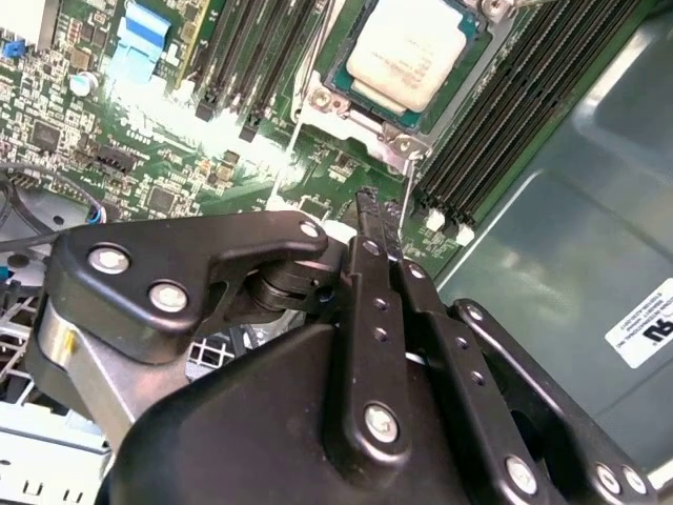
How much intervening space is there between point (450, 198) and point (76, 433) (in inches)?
8.61

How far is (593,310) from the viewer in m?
0.16

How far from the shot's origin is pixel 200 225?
0.09 meters

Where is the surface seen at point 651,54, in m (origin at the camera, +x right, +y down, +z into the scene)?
(0.142, -0.088, 0.185)

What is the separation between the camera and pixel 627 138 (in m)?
0.18

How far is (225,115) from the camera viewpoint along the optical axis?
184 mm

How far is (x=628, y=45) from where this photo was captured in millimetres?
194

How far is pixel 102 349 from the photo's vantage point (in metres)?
0.07

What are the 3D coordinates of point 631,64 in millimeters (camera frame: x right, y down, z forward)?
(139, -87, 193)

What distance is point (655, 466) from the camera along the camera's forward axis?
0.403ft

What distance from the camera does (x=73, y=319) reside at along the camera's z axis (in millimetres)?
67

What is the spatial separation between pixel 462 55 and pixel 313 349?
0.536 ft

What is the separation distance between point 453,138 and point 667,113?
86mm

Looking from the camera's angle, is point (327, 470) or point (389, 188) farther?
point (389, 188)

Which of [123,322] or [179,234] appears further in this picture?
[179,234]

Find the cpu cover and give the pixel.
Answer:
(364, 118)

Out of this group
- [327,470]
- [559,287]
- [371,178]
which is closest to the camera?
[327,470]

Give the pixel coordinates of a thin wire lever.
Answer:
[406, 195]

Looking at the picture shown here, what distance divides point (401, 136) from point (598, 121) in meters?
0.09
